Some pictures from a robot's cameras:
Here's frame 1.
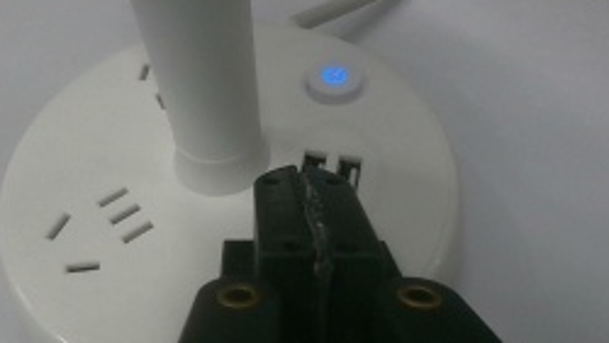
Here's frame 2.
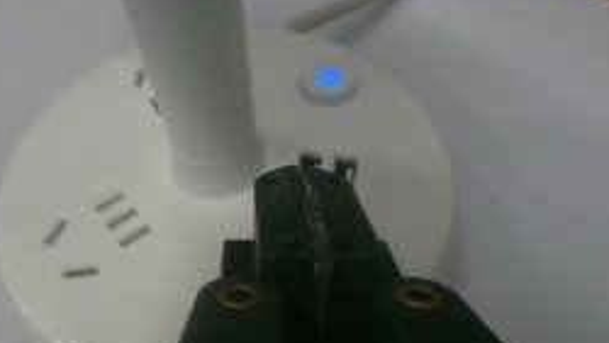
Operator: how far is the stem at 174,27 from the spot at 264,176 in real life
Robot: About 43 millimeters
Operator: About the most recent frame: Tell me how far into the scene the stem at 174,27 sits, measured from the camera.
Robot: About 92 millimeters
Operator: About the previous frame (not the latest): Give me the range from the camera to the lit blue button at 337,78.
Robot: About 147 millimeters
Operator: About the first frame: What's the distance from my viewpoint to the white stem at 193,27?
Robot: About 91 millimeters
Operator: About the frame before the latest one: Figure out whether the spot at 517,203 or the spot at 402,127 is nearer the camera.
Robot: The spot at 402,127
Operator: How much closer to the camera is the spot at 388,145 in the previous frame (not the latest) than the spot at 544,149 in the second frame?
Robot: 41 millimeters
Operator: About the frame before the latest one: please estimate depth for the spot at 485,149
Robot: About 177 millimeters
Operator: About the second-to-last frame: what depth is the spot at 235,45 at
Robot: About 98 millimeters
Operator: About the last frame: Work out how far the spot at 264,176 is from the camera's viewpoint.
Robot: About 122 millimeters
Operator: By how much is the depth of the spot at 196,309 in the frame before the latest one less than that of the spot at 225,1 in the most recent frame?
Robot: 24 millimeters
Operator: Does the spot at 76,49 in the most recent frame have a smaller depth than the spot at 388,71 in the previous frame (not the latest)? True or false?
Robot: False
